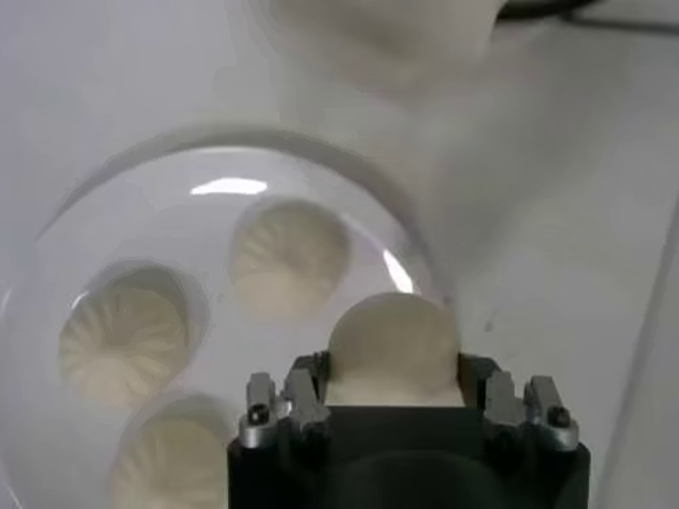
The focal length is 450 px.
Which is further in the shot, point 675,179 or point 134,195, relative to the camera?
point 675,179

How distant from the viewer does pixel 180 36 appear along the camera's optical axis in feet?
1.218

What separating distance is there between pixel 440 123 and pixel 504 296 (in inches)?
6.68

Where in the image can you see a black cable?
(643, 29)

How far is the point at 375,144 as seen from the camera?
1.296ft

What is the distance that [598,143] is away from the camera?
0.430 m

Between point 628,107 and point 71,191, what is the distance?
1.673ft

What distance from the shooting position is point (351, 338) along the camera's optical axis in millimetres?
232

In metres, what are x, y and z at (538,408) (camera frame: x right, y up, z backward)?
(0.070, -0.054, -0.154)

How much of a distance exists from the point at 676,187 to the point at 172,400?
1.702ft

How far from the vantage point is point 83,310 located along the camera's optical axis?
1.149 feet

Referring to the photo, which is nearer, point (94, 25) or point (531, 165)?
point (94, 25)

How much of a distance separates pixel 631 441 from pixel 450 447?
38.0cm

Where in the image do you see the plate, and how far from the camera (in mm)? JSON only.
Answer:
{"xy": [50, 249], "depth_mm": 335}

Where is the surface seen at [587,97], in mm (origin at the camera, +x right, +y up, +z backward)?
(244, 154, -427)

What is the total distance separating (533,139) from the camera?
419mm

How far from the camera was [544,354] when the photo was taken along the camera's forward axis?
0.418m

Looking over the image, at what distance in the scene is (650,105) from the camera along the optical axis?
43.6 cm
